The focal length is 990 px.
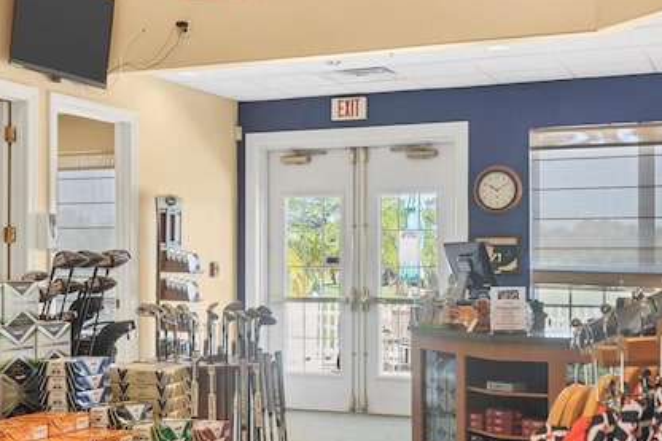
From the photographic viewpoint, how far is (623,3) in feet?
19.8

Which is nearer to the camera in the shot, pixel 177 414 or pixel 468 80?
pixel 177 414

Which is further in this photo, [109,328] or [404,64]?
[404,64]

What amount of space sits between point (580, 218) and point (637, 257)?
0.56 m

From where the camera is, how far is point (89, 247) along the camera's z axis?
791cm

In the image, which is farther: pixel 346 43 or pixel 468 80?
pixel 468 80

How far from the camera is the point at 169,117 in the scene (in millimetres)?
8288

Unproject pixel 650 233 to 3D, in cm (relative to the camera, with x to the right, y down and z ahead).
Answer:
(262, 11, 824)

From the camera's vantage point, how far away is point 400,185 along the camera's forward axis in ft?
30.0

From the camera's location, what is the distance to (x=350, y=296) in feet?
30.6

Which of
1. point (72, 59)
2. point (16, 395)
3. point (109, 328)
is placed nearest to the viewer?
point (16, 395)

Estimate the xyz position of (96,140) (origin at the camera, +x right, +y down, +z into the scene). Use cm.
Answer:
(-189, -64, 793)

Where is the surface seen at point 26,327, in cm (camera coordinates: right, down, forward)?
(-92, 32, 294)

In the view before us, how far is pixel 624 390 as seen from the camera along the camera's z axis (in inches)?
71.0

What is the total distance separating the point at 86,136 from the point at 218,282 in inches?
77.8

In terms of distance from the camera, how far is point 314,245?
9.50 meters

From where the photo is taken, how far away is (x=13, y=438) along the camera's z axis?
2.42m

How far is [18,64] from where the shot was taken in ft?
20.9

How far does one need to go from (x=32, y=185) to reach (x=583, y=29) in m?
3.70

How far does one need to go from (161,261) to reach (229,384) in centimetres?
381

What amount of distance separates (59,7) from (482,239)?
406cm

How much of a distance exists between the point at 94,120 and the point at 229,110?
2.10 m

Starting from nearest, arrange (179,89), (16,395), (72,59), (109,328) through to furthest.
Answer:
(16,395) < (109,328) < (72,59) < (179,89)
